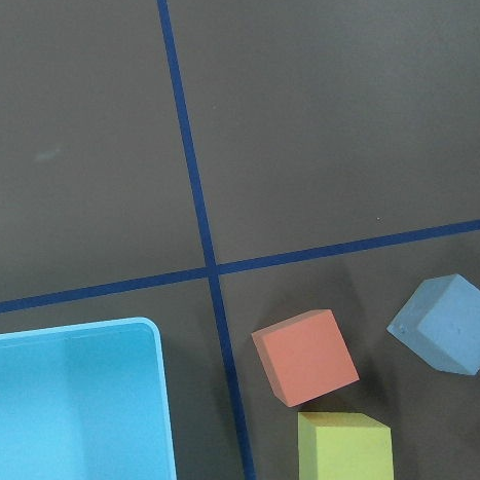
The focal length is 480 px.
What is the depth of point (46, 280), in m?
0.457
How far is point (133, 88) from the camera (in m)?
0.487
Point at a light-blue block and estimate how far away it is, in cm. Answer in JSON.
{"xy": [448, 323], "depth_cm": 39.5}
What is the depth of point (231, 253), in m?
0.461
